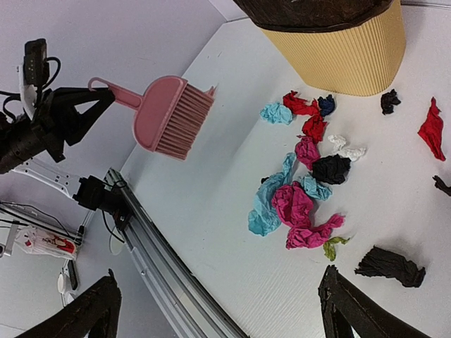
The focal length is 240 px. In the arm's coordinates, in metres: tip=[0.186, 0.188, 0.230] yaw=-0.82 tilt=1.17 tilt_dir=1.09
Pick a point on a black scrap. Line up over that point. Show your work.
Black scrap: pixel (384, 263)
Going straight down, the gripper lands at: (338, 293)
Gap right in the image ≈ 0.064 m
Gap up in the image ≈ 0.021 m
Image right, in the arm's axes = (cos(yaw), sin(yaw)) = (cos(-0.82), sin(-0.82)) = (0.682, -0.731)
Image up, in the arm's axes = (-sin(yaw), cos(yaw)) = (0.731, 0.682)
Move = gap right × image right + gap up × image up = 0.064 × (0.682, -0.731) + 0.021 × (0.731, 0.682) = (0.059, -0.032) m
New position = tip + move = (0.186, 0.188) + (0.059, -0.032) = (0.245, 0.156) m
Length of the move = √(0.059² + (-0.032)²) = 0.067 m
Already lined up (within 0.02 m)? 0.067 ≥ 0.02, so no
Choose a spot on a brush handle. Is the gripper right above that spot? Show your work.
Brush handle: pixel (129, 98)
Going straight down, the gripper lands at: (338, 293)
Gap right in the image ≈ -0.149 m
Gap up in the image ≈ 0.239 m
Image right, in the arm's axes = (cos(yaw), sin(yaw)) = (cos(-0.82), sin(-0.82)) = (0.682, -0.731)
Image up, in the arm's axes = (-sin(yaw), cos(yaw)) = (0.731, 0.682)
Move = gap right × image right + gap up × image up = -0.149 × (0.682, -0.731) + 0.239 × (0.731, 0.682) = (0.073, 0.272) m
New position = tip + move = (0.186, 0.188) + (0.073, 0.272) = (0.259, 0.460) m
Length of the move = √(0.073² + 0.272²) = 0.282 m
Lined up (within 0.02 m)? 0.282 ≥ 0.02, so no
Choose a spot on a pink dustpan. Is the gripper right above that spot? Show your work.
Pink dustpan: pixel (173, 108)
Going straight down, the gripper lands at: (338, 293)
Gap right in the image ≈ -0.129 m
Gap up in the image ≈ 0.254 m
Image right, in the arm's axes = (cos(yaw), sin(yaw)) = (cos(-0.82), sin(-0.82)) = (0.682, -0.731)
Image up, in the arm's axes = (-sin(yaw), cos(yaw)) = (0.731, 0.682)
Move = gap right × image right + gap up × image up = -0.129 × (0.682, -0.731) + 0.254 × (0.731, 0.682) = (0.098, 0.268) m
New position = tip + move = (0.186, 0.188) + (0.098, 0.268) = (0.284, 0.456) m
Length of the move = √(0.098² + 0.268²) = 0.285 m
Lined up (within 0.02 m)? 0.285 ≥ 0.02, so no
